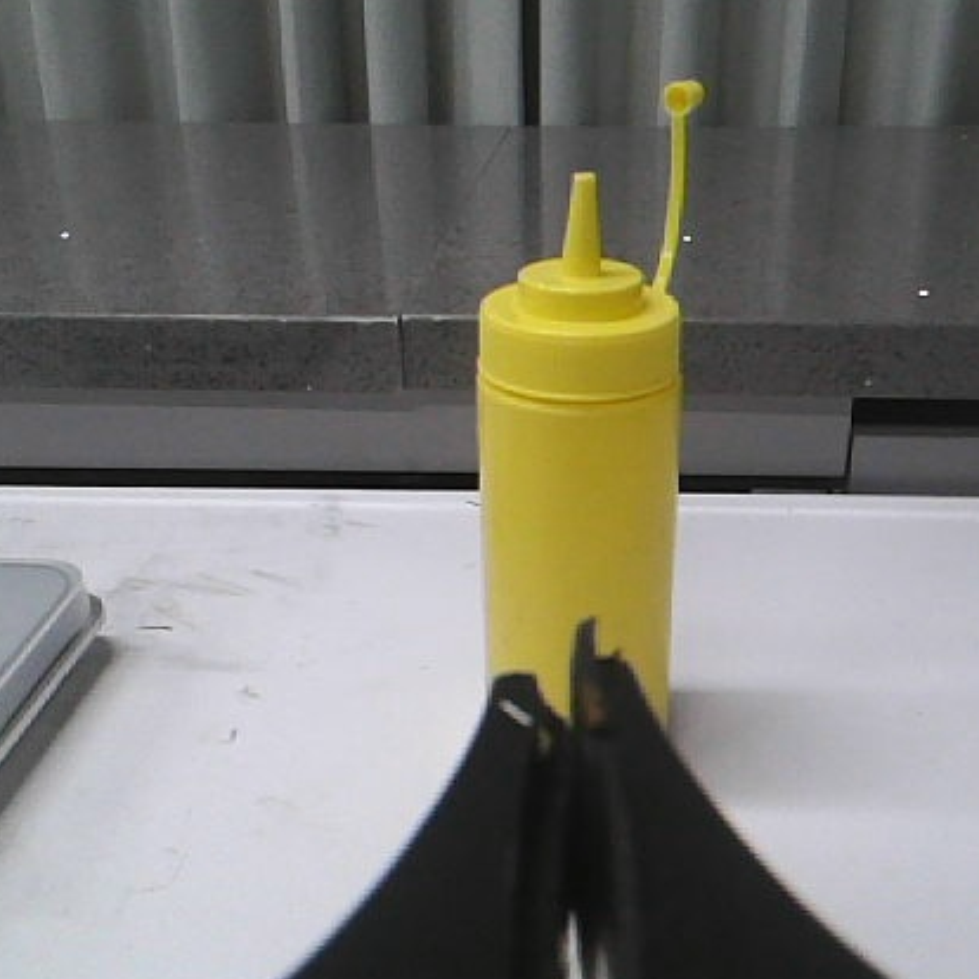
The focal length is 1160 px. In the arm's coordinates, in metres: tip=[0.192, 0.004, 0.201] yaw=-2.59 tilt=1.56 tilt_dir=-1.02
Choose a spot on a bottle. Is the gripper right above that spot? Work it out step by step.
Bottle: pixel (580, 469)
Going straight down, the gripper lands: below the image
Error right in the image ≈ 0.002 m
Error up in the image ≈ 0.209 m
Image right, in the arm's axes = (cos(yaw), sin(yaw)) = (cos(-2.59), sin(-2.59)) = (-0.852, -0.524)
Image up, in the arm's axes = (-sin(yaw), cos(yaw)) = (0.524, -0.852)
Move = error right * image right + error up * image up = 0.002 * (-0.852, -0.524) + 0.209 * (0.524, -0.852) = (0.108, -0.179) m
Goal = tip + move = (0.192, 0.004) + (0.108, -0.179) = (0.300, -0.175) m
Distance to move = sqrt(0.108^2 + (-0.179)^2) = 0.209 m
Lined up (within 0.02 m)? 0.209 >= 0.02, so no
